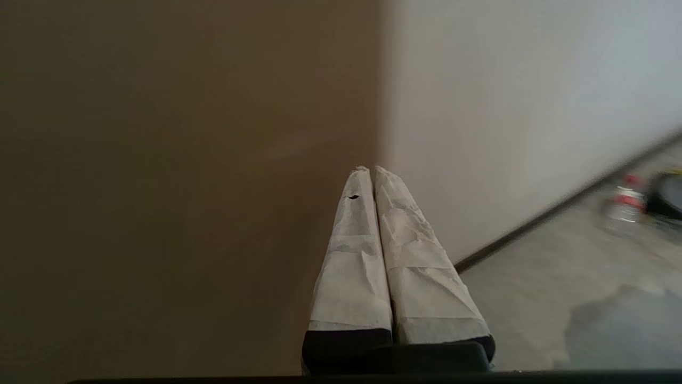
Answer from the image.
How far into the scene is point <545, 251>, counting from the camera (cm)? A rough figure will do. 88 cm from the camera.
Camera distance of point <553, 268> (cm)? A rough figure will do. Close to 84 cm.
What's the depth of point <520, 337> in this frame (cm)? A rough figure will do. Its depth is about 74 cm.
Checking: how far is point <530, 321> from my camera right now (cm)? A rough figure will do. The depth is 76 cm.
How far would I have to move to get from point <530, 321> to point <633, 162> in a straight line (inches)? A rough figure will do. Around 28 in, point to point.
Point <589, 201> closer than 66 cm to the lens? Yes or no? No
